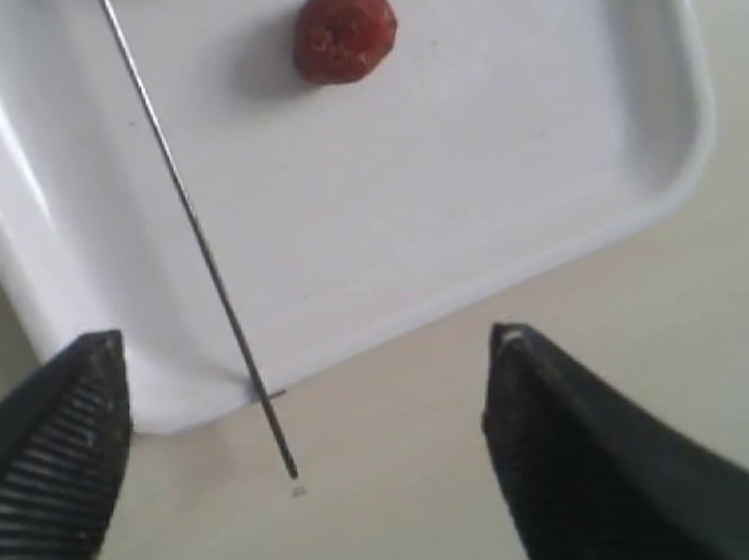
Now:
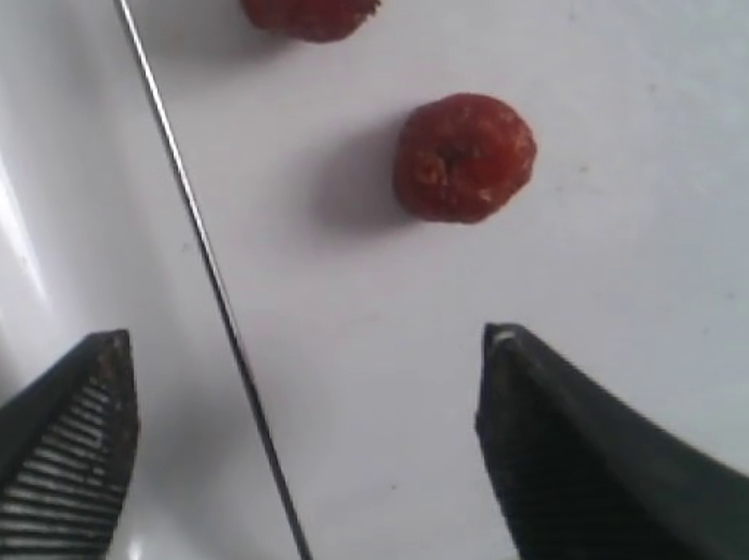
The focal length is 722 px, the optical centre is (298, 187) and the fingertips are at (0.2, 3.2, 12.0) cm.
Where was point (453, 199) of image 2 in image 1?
[339, 61]
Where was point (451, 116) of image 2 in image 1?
[334, 1]
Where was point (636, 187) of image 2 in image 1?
[472, 53]
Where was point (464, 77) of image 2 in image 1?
out of view
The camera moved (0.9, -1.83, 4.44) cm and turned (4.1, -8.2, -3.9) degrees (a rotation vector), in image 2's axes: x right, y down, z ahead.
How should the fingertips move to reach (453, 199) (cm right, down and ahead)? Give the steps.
In image 1: (339, 61)
Lens distortion: small
Without the rotation = (339, 61) rotated by (-4.1, 8.2, 3.9) degrees = (450, 118)
Parallax in y = 118 - 199 = -81 px
Pixels from centre = 118 - 187 = -69 px
Depth = (focal length × move down - pixels from centre × move ahead) / parallax = (722 × (-1.83) - (-69) × 4.44) / (-81) = (-1321.26 - (-306.36)) / (-81) = -1014.9 / (-81) = 12.5 cm
Right of the camera = (x - centre x) × depth / focal length = (453 - 298) × 12.5 / 722 = 2.7 cm
Down from the camera = (y - centre y) × depth / focal length = (199 - 187) × 12.5 / 722 = 0.2 cm
Offset = (right, down, depth) - fingertips = (2.7, 0.2, 12.5) - (0.2, 3.2, 12.0) = (2.5, -3.0, 0.5) cm
If I closed now, would that point be between the fingertips? no
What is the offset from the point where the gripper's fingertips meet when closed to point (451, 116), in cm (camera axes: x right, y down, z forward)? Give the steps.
In image 1: (334, 1)
Lens distortion: small
Without the rotation = (334, 1) rotated by (-4.1, 8.2, 3.9) degrees = (449, 59)
Parallax in y = 59 - 116 = -57 px
Pixels from centre = 59 - 187 = -128 px
Depth = (focal length × move down - pixels from centre × move ahead) / parallax = (722 × (-1.83) - (-128) × 4.44) / (-57) = (-1321.26 - (-568.32)) / (-57) = -752.94 / (-57) = 13.2 cm
Right of the camera = (x - centre x) × depth / focal length = (451 - 298) × 13.2 / 722 = 2.8 cm
Down from the camera = (y - centre y) × depth / focal length = (116 - 187) × 13.2 / 722 = -1.3 cm
Offset = (right, down, depth) - fingertips = (2.8, -1.3, 13.2) - (0.2, 3.2, 12.0) = (2.6, -4.5, 1.2) cm
If I closed now, would that point be between the fingertips? no
